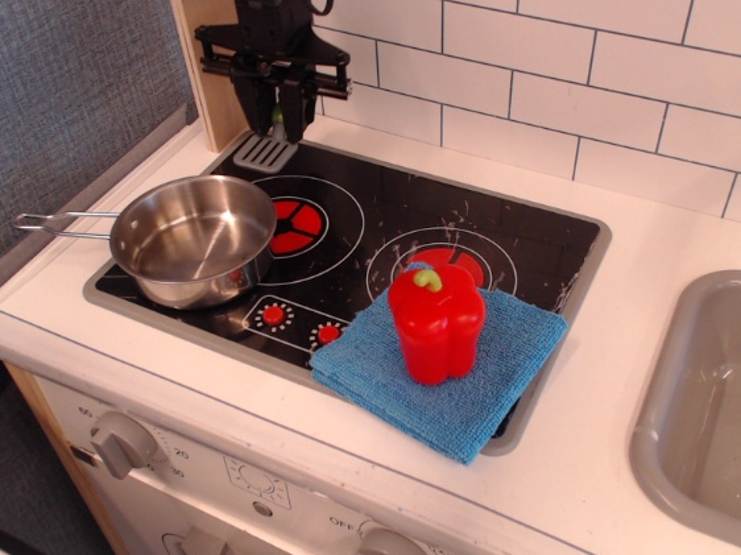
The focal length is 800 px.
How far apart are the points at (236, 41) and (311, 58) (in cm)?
5.1
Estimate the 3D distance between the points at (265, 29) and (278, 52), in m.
0.015
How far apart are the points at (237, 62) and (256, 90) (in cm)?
2.0
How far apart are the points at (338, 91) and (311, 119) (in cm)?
4.9
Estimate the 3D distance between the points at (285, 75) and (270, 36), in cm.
3.3
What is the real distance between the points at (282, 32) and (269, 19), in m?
0.011
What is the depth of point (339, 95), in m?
0.505
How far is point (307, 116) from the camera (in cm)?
54.2
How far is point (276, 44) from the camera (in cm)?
48.2
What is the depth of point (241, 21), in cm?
47.7
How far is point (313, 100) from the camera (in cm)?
53.4
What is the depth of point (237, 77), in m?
0.507
